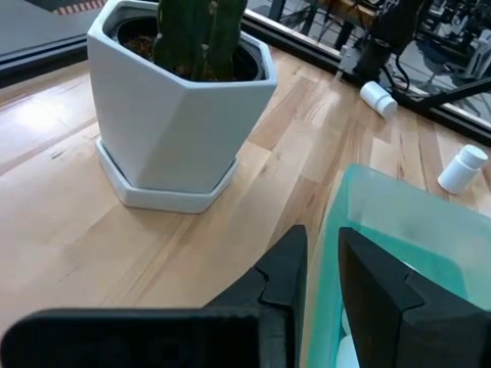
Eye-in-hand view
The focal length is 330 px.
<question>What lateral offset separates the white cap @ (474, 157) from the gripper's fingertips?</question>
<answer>right 9.5 in</answer>
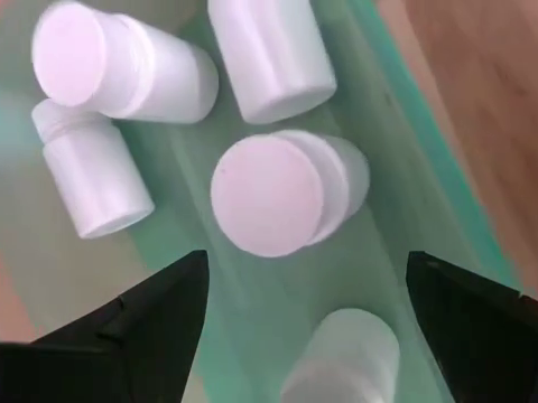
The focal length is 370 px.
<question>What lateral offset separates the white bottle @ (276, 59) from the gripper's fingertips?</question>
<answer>left 0.5 in</answer>
